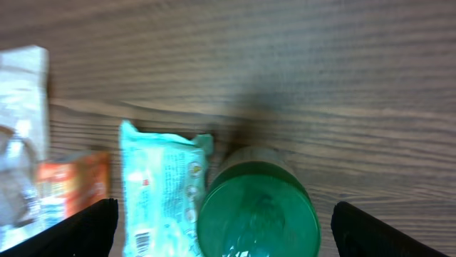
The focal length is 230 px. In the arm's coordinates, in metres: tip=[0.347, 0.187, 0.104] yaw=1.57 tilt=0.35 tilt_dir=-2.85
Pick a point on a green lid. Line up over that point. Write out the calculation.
Green lid: pixel (258, 221)
Spot straight below the gripper: (230, 193)
Error right in the image ≈ 0.014 m
Error up in the image ≈ -0.011 m
Image right, in the arm's axes = (cos(yaw), sin(yaw)) = (cos(1.57), sin(1.57)) = (0.001, 1.000)
Image up, in the arm's axes = (-sin(yaw), cos(yaw)) = (-1.000, 0.001)
Move = error right × image right + error up × image up = 0.014 × (0.001, 1.000) + (-0.011) × (-1.000, 0.001) = (0.011, 0.014) m
New position = tip + move = (0.347, 0.187) + (0.011, 0.014) = (0.358, 0.201) m
Distance to move = √(0.011² + 0.014²) = 0.018 m
Lined up before moving (within 0.02 m)? 0.018 < 0.02, so yes
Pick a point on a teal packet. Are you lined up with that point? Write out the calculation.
Teal packet: pixel (165, 163)
Spot straight below the gripper: (230, 193)
Error right in the image ≈ -0.056 m
Error up in the image ≈ -0.002 m
Image right, in the arm's axes = (cos(yaw), sin(yaw)) = (cos(1.57), sin(1.57)) = (0.001, 1.000)
Image up, in the arm's axes = (-sin(yaw), cos(yaw)) = (-1.000, 0.001)
Move = error right × image right + error up × image up = -0.056 × (0.001, 1.000) + (-0.002) × (-1.000, 0.001) = (0.002, -0.056) m
New position = tip + move = (0.347, 0.187) + (0.002, -0.056) = (0.349, 0.131) m
Distance to move = √(0.002² + (-0.056)²) = 0.056 m
Lined up (within 0.02 m)? 0.056 ≥ 0.02, so no
